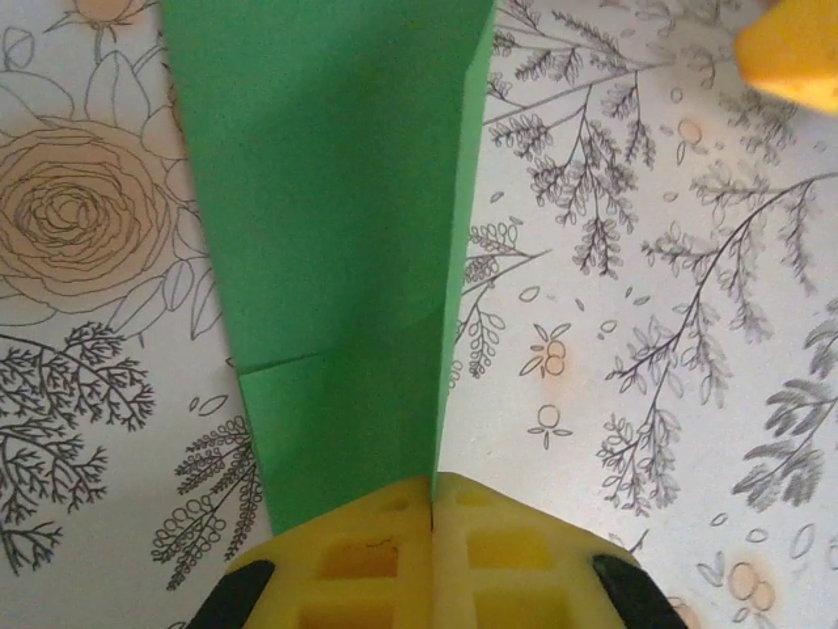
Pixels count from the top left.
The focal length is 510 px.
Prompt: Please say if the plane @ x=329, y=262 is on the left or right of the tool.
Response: left

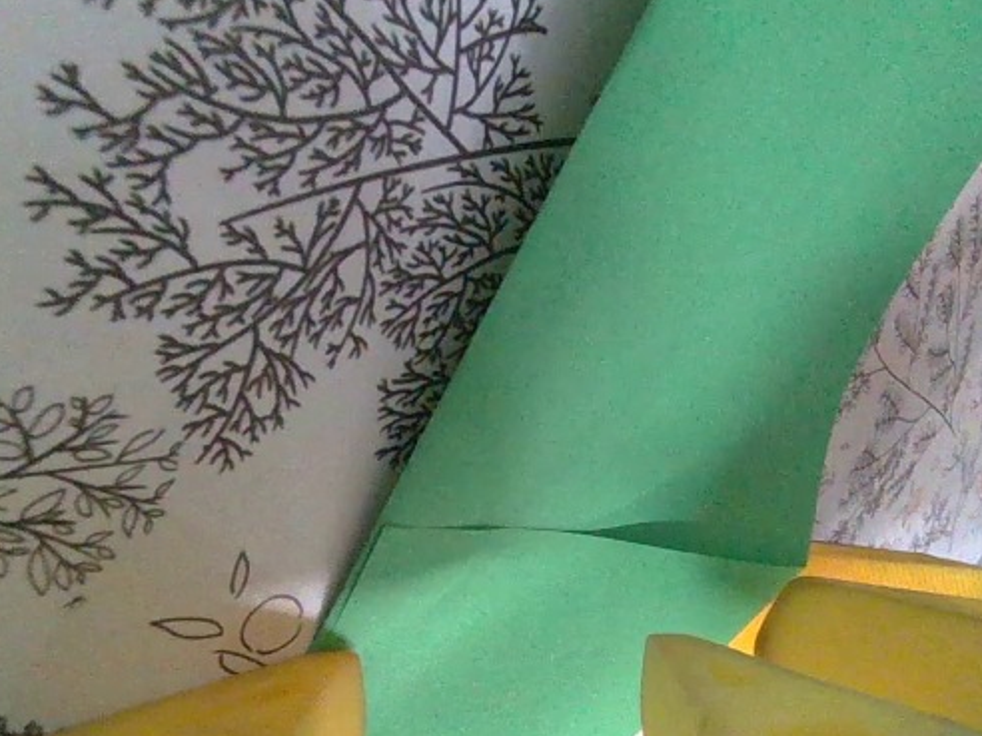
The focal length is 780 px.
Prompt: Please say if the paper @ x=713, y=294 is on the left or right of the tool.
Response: right

